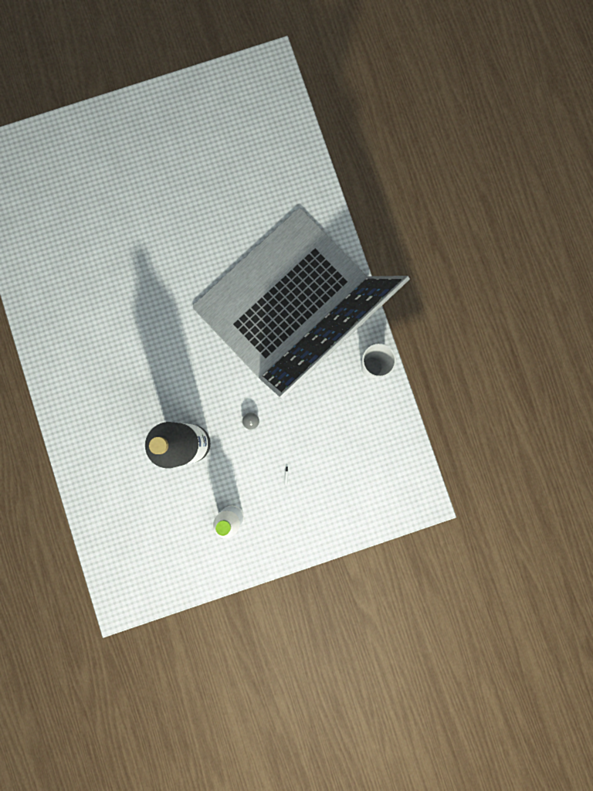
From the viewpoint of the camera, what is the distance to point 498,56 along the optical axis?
2.053 meters

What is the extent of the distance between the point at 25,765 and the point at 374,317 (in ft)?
6.193

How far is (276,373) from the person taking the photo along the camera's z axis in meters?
1.206

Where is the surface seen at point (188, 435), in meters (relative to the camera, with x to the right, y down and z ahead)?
(-0.203, 0.075, 1.044)

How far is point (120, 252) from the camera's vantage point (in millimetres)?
1310

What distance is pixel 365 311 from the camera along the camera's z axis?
43.42 inches

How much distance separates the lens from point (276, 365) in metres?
1.247

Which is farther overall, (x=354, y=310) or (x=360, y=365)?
(x=360, y=365)

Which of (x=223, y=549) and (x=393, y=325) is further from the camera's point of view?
(x=393, y=325)

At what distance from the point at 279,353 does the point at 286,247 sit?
25.1cm

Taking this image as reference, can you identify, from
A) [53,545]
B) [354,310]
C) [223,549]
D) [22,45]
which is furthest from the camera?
[22,45]

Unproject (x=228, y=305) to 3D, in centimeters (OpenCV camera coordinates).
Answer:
(-15.9, -20.9, 128.8)

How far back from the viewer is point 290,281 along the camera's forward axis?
129.2cm

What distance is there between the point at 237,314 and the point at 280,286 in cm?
12.0

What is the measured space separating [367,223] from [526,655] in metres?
1.605

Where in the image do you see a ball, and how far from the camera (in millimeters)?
[250, 421], 1240 millimeters

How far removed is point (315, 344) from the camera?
3.825 ft

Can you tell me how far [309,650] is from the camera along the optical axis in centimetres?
189.4

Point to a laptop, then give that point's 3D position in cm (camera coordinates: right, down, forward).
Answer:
[293,303], at (-0.8, -21.5, 128.7)
